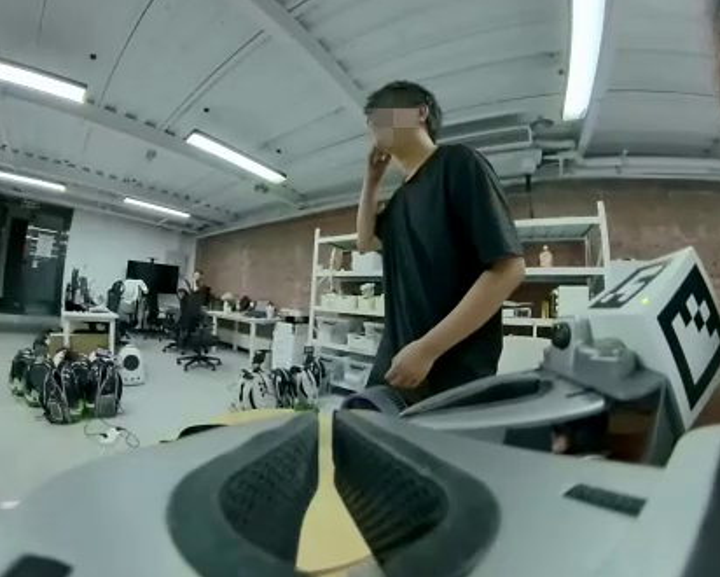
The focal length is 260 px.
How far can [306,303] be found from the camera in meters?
3.995

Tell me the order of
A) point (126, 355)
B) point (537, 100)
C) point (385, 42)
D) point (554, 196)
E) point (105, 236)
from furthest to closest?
point (105, 236)
point (554, 196)
point (126, 355)
point (537, 100)
point (385, 42)

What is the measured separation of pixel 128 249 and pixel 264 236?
9.682ft

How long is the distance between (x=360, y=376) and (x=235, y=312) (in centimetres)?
273.2

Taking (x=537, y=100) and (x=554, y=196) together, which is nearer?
(x=537, y=100)

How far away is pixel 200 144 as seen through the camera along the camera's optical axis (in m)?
1.991

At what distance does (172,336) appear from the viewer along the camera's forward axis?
459.5cm

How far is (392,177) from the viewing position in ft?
11.100

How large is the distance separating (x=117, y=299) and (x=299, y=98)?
129.85 inches

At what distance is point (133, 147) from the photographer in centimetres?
235.3

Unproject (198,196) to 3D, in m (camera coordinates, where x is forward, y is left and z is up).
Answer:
(4.101, 2.916, 1.695)

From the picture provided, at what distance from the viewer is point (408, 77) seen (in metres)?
1.801

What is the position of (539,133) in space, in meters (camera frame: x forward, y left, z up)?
(2.236, -1.869, 1.546)

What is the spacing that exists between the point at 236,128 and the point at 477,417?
3.164 metres

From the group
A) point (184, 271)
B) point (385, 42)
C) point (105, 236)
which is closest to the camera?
point (385, 42)

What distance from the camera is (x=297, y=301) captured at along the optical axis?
4.083 meters

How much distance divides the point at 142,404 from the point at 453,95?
3.929 m

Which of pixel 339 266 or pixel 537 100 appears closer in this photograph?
pixel 537 100

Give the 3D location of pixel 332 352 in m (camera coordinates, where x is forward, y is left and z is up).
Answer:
(3.129, 0.318, -0.777)

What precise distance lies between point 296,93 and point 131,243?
15.525ft

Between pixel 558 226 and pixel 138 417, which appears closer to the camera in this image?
pixel 138 417

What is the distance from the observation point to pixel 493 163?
2424 millimetres

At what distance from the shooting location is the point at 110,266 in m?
3.790
